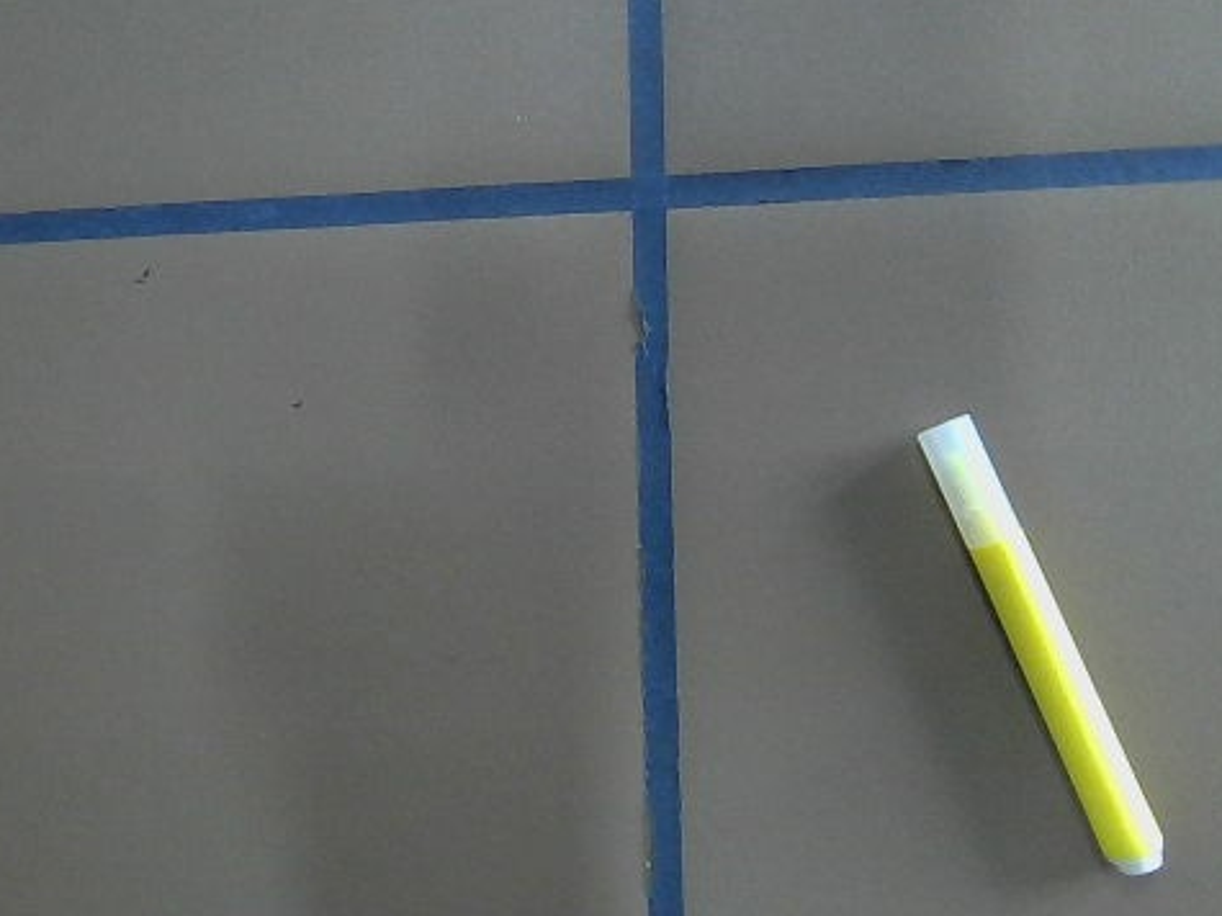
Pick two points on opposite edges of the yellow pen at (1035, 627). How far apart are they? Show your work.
Physical size ~ 13.4 cm
Endpoints: (944, 422), (1145, 873)
Apparent size = sqrt((1145 - 944)**2 + (873 - 422)**2) = 494 px
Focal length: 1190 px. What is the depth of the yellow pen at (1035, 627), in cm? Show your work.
Distance = focal length * physical size / apparent size = 1190 * 13.4 / 494 = 32.3 cm
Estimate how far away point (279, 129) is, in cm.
37.1
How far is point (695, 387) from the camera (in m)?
0.352
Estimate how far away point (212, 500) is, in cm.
36.7
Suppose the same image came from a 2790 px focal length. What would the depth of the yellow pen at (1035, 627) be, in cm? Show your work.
Distance = focal length * physical size / apparent size = 2790 * 13.4 / 494 = 75.7 cm
